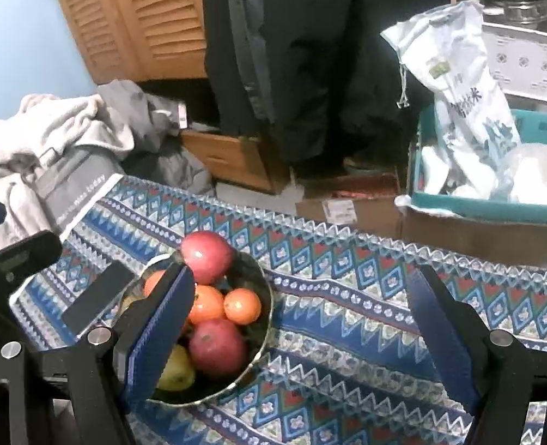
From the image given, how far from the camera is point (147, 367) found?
0.249ft

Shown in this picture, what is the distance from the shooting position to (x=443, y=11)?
1.418 feet

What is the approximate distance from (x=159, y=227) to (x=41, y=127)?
1.256 feet

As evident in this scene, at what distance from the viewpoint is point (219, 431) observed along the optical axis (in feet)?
1.115

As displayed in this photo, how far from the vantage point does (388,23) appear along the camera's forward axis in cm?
49.2

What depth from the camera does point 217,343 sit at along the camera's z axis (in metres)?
0.369

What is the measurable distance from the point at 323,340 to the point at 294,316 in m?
0.054

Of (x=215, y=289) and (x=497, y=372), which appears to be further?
(x=215, y=289)

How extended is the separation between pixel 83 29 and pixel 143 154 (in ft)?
1.838

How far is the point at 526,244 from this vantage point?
49.5 centimetres

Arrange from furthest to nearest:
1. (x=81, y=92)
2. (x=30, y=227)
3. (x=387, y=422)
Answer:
(x=81, y=92)
(x=30, y=227)
(x=387, y=422)

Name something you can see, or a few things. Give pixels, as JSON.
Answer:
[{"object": "bowl", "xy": [262, 320]}]

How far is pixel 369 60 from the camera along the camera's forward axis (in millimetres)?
577

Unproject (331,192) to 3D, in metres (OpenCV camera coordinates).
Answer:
(0.159, -0.082, 0.912)

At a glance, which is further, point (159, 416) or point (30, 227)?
point (30, 227)

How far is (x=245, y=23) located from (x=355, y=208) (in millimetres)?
497

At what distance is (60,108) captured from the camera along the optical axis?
65.3cm

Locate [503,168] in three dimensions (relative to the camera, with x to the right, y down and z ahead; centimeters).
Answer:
(40.8, -8.5, 49.1)
